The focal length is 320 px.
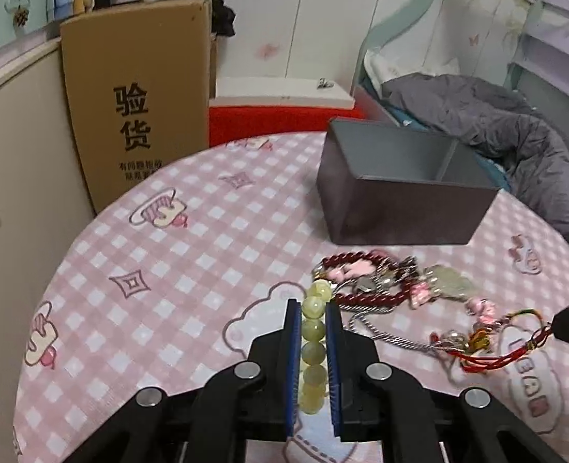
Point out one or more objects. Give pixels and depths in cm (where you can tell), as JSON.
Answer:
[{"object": "cord", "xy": [505, 347]}, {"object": "rumpled grey duvet", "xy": [544, 159], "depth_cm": 77.3}, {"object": "grey rectangular storage box", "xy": [393, 189], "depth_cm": 21.8}, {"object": "pale green bead bracelet", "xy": [314, 350]}, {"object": "dark red bead bracelet", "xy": [366, 273]}, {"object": "silver chain", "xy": [388, 335]}]

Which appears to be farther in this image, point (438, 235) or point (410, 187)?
point (438, 235)

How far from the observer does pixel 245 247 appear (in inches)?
9.58

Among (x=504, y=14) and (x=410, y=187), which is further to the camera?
(x=504, y=14)

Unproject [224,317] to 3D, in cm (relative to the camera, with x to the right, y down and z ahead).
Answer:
(-3.9, 5.5, 19.8)

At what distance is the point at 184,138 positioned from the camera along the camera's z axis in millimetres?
940

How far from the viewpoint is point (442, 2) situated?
4.164ft

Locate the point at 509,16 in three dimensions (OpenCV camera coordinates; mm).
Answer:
(1389, -1381, 1296)

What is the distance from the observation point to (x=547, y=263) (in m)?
0.263

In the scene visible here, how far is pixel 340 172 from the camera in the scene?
232 mm

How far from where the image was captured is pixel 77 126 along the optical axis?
2.638 ft

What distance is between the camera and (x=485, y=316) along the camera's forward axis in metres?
0.207

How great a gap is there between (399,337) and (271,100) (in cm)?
128.5

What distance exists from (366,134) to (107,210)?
0.817ft

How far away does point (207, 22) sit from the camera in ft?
2.385

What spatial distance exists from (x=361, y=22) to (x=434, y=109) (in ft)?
2.092

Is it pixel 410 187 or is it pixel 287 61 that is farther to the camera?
pixel 287 61

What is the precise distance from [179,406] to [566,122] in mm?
2203
